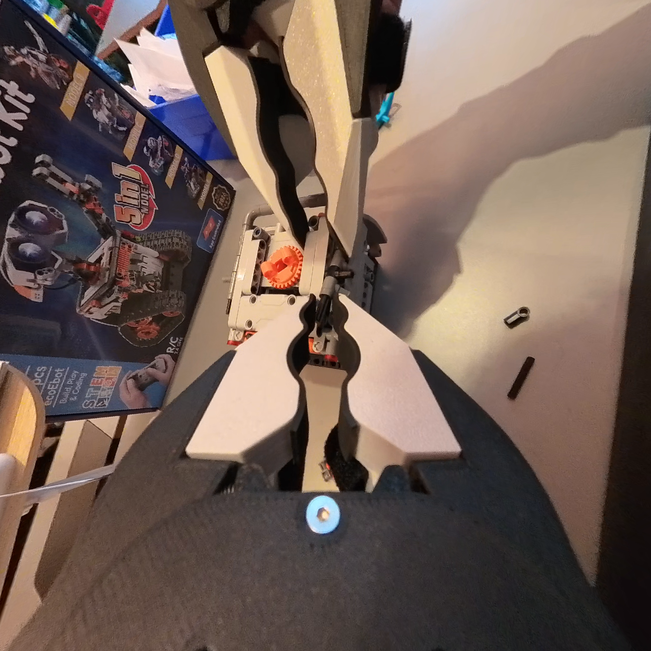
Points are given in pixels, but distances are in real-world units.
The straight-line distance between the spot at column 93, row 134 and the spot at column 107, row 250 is 4.0 in.
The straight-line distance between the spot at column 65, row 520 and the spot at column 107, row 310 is 14.9 in.
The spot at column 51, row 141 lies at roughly 8.7 in from the camera.
